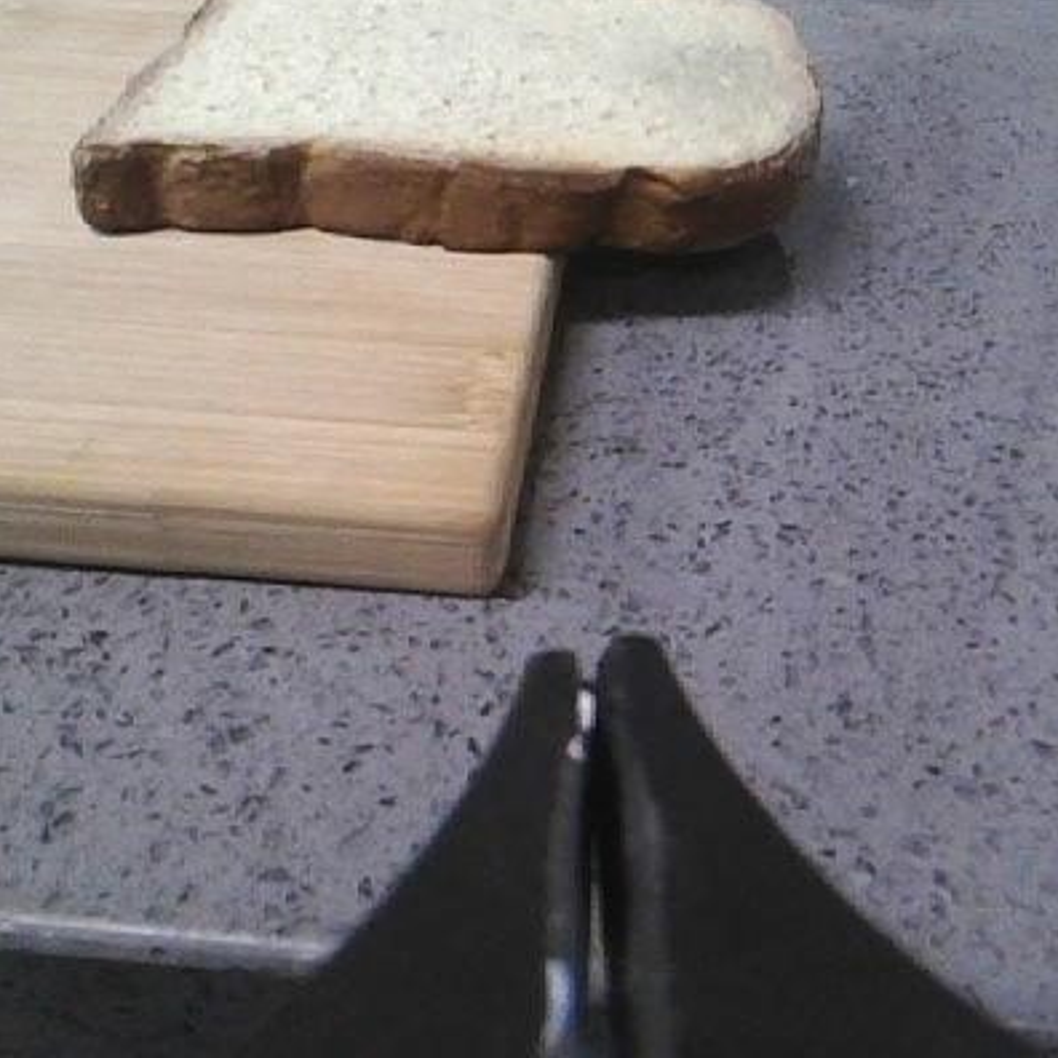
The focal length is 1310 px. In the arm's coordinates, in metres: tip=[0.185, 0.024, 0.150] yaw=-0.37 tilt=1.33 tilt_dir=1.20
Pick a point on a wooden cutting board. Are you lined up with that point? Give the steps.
Wooden cutting board: at (81, 311)
Spot straight below the gripper: (614, 1036)
Error right in the image ≈ -0.088 m
Error up in the image ≈ 0.115 m
Image right, in the arm's axes = (cos(yaw), sin(yaw)) = (cos(-0.37), sin(-0.37)) = (0.932, -0.362)
Image up, in the arm's axes = (-sin(yaw), cos(yaw)) = (0.362, 0.932)
Move = error right × image right + error up × image up = -0.088 × (0.932, -0.362) + 0.115 × (0.362, 0.932) = (-0.040, 0.139) m
Goal = tip + move = (0.185, 0.024) + (-0.040, 0.139) = (0.145, 0.163) m
Distance to move = √((-0.040)² + 0.139²) = 0.145 m
Lined up (within 0.02 m)? 0.145 ≥ 0.02, so no
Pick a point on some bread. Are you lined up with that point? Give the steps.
Bread: at (474, 113)
Spot straight below the gripper: (614, 1036)
Error right in the image ≈ -0.024 m
Error up in the image ≈ 0.165 m
Image right, in the arm's axes = (cos(yaw), sin(yaw)) = (cos(-0.37), sin(-0.37)) = (0.932, -0.362)
Image up, in the arm's axes = (-sin(yaw), cos(yaw)) = (0.362, 0.932)
Move = error right × image right + error up × image up = -0.024 × (0.932, -0.362) + 0.165 × (0.362, 0.932) = (0.037, 0.162) m
Goal = tip + move = (0.185, 0.024) + (0.037, 0.162) = (0.222, 0.186) m
Distance to move = √(0.037² + 0.162²) = 0.166 m
Lined up (within 0.02 m)? 0.166 ≥ 0.02, so no
